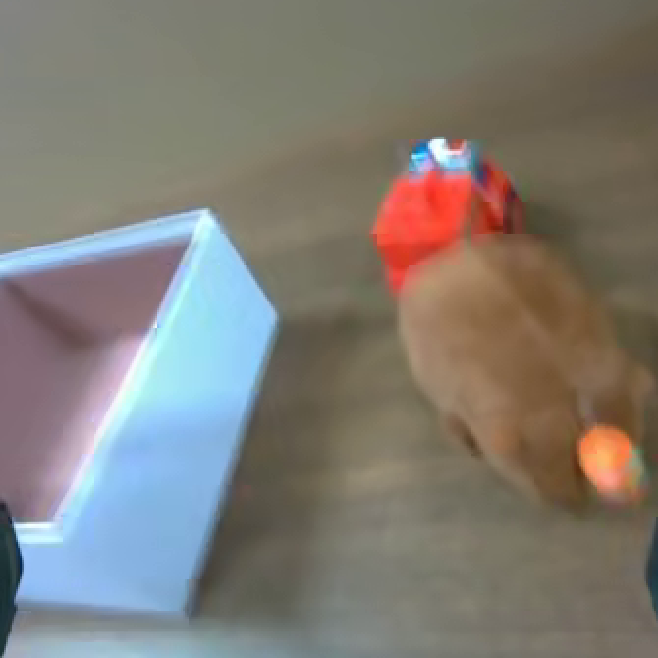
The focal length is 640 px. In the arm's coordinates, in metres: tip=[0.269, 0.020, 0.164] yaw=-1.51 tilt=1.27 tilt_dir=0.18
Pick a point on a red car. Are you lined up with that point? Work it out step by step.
Red car: pixel (442, 217)
Where the gripper would land if it went straight down: below the image
Gap right in the image ≈ 0.012 m
Gap up in the image ≈ 0.221 m
Image right, in the arm's axes = (cos(yaw), sin(yaw)) = (cos(-1.51), sin(-1.51)) = (0.061, -0.998)
Image up, in the arm's axes = (-sin(yaw), cos(yaw)) = (0.998, 0.061)
Move = gap right × image right + gap up × image up = 0.012 × (0.061, -0.998) + 0.221 × (0.998, 0.061) = (0.221, 0.002) m
Target = tip + move = (0.269, 0.020) + (0.221, 0.002) = (0.490, 0.022) m
Distance to move = √(0.221² + 0.002²) = 0.221 m
Lined up (within 0.02 m)? 0.221 ≥ 0.02, so no
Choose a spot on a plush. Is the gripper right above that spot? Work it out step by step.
Plush: pixel (523, 376)
Where the gripper would land if it went straight down: below the image
Gap right in the image ≈ 0.031 m
Gap up in the image ≈ 0.109 m
Image right, in the arm's axes = (cos(yaw), sin(yaw)) = (cos(-1.51), sin(-1.51)) = (0.061, -0.998)
Image up, in the arm's axes = (-sin(yaw), cos(yaw)) = (0.998, 0.061)
Move = gap right × image right + gap up × image up = 0.031 × (0.061, -0.998) + 0.109 × (0.998, 0.061) = (0.111, -0.024) m
Target = tip + move = (0.269, 0.020) + (0.111, -0.024) = (0.380, -0.004) m
Distance to move = √(0.111² + (-0.024)²) = 0.114 m
Lined up (within 0.02 m)? 0.114 ≥ 0.02, so no
